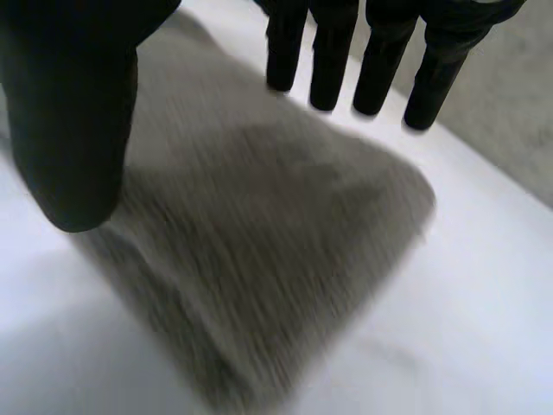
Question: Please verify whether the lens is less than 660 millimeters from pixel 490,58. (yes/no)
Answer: Yes

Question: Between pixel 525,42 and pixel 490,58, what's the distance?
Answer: 44 millimeters

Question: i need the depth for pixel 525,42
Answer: 474 millimeters

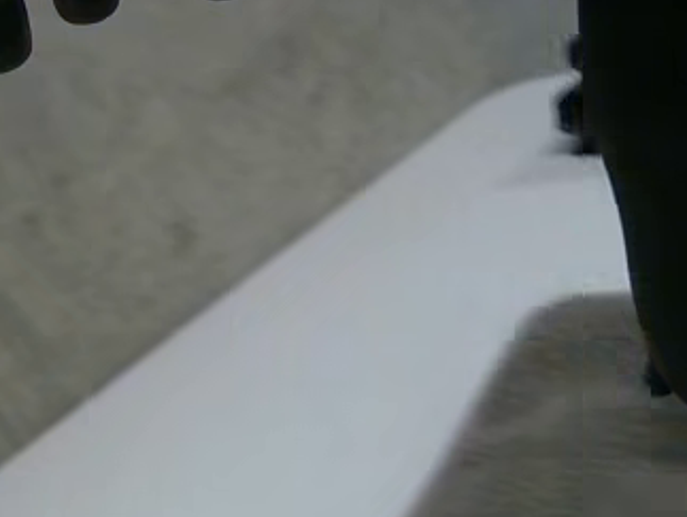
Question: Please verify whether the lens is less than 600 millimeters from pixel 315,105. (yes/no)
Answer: No

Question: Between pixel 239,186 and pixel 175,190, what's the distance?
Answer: 69 millimeters

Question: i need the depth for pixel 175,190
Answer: 720 millimeters

